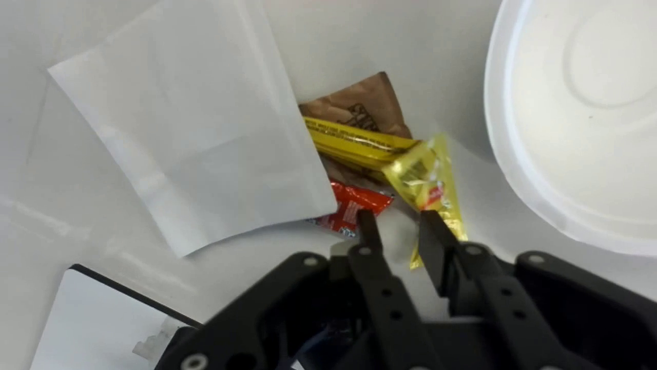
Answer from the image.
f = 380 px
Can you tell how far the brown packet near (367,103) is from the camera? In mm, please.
It's 181 mm away.

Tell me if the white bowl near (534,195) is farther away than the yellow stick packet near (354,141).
no

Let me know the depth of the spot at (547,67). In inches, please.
About 7.1 in.

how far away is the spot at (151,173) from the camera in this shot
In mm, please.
Estimated at 215 mm.

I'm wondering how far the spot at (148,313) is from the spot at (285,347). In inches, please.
Estimated: 7.6 in.

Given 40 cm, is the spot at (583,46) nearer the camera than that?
yes

